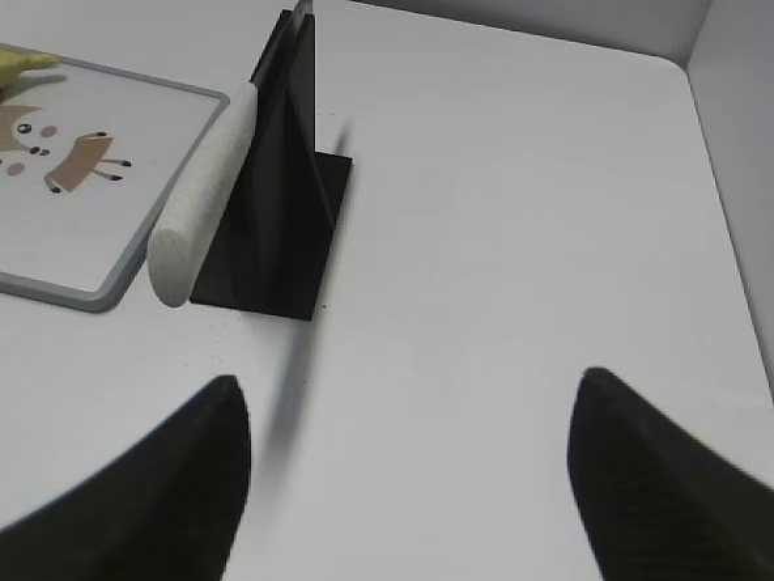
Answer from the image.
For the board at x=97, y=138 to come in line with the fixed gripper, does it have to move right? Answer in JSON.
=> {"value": true}
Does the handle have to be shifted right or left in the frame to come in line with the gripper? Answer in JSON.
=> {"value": "right"}
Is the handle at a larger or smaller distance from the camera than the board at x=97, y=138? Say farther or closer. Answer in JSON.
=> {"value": "closer"}
